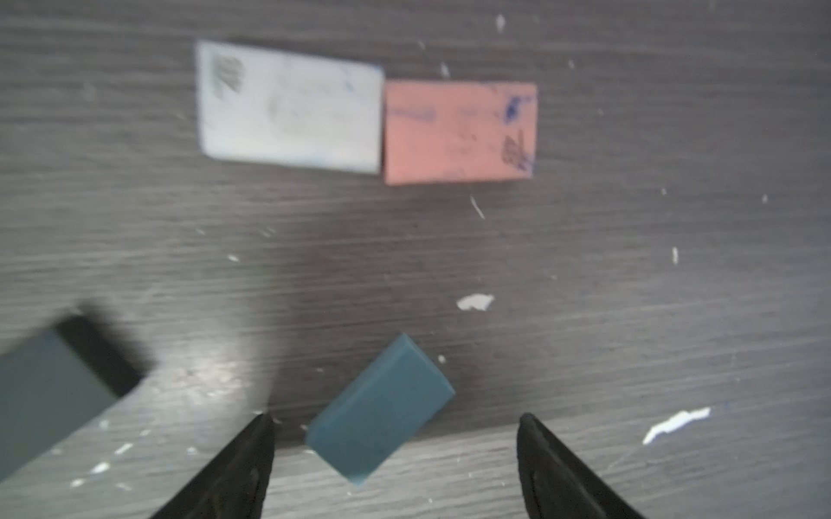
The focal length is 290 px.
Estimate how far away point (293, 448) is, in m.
0.097
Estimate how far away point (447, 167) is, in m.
0.080
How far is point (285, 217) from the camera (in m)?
0.085
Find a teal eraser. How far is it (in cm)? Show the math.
Position in the image: (380, 408)
Opposite edges: (350, 383), (407, 441)
Apparent span = √((407 - 350)² + (441 - 383)²) = 81 px
Physical span ≈ 2.5 cm
Distance from the camera = focal length × physical span / apparent span = 290 × 2.5 / 81 = 9.0 cm
